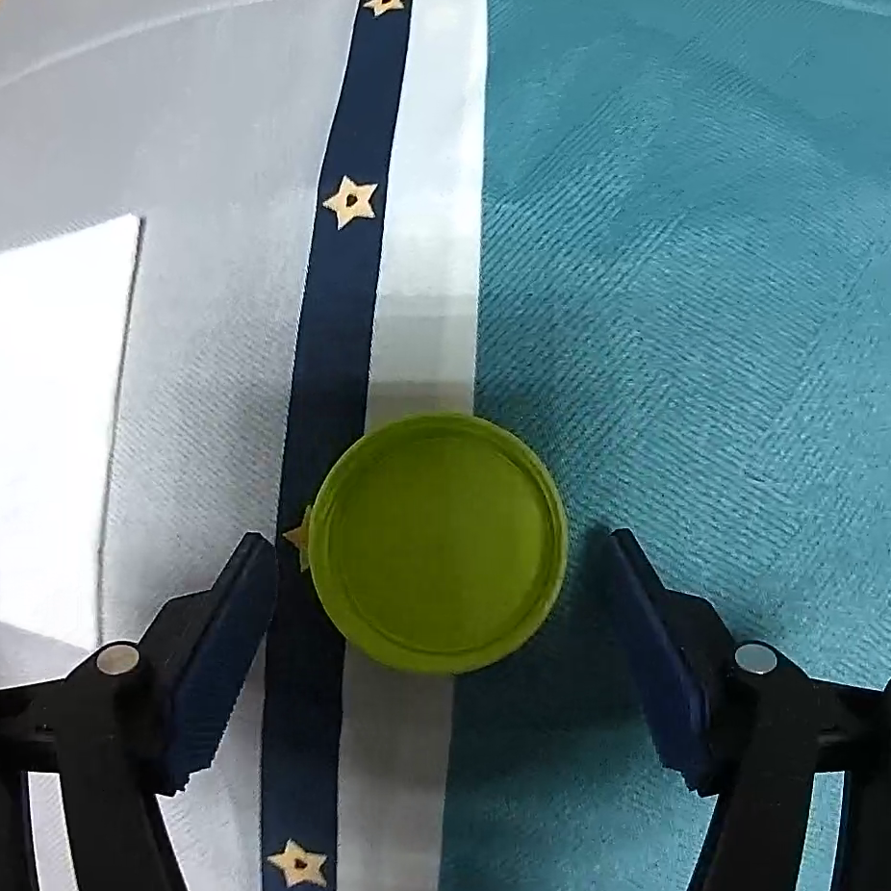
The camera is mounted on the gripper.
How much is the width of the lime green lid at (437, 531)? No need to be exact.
6 cm wide.
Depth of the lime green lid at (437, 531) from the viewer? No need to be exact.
It's about 13 cm away.
